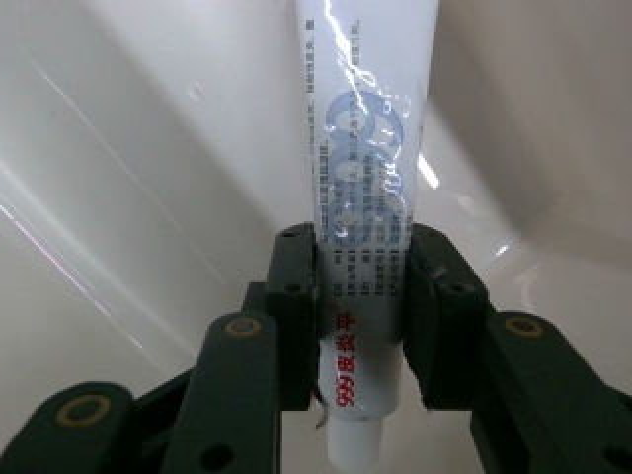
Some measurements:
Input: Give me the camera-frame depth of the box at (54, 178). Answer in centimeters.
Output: 13.9 centimeters
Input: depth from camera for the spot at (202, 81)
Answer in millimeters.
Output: 133 millimeters
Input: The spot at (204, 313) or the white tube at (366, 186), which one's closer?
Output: the white tube at (366, 186)
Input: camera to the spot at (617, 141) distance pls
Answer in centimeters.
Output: 12.4 centimeters
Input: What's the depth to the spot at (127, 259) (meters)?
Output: 0.147 meters
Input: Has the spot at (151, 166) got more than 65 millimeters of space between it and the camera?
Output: yep
